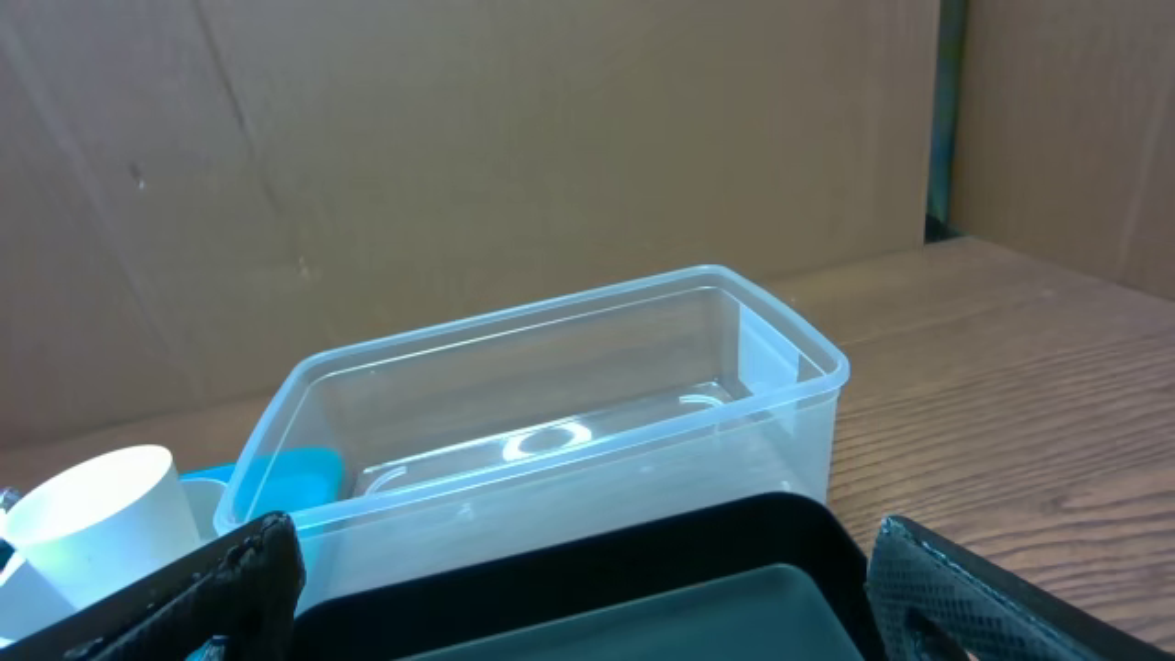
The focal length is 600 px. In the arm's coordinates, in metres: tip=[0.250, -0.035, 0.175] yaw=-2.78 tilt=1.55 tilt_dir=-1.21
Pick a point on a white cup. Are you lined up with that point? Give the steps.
White cup: at (100, 526)
Where the gripper would land if lowered vertically: below the image
Gap right in the image: about -0.259 m
Gap up in the image: about 0.148 m
Image right, in the arm's axes = (cos(yaw), sin(yaw)) = (cos(-2.78), sin(-2.78)) = (-0.935, -0.354)
Image up, in the arm's axes = (-sin(yaw), cos(yaw)) = (0.354, -0.935)
Move = gap right * image right + gap up * image up = -0.259 * (-0.935, -0.354) + 0.148 * (0.354, -0.935) = (0.295, -0.047) m
New position = tip + move = (0.250, -0.035) + (0.295, -0.047) = (0.545, -0.082) m
Length of the move = sqrt(0.295^2 + (-0.047)^2) = 0.299 m
Lined up (within 0.02 m)? 0.299 >= 0.02, so no
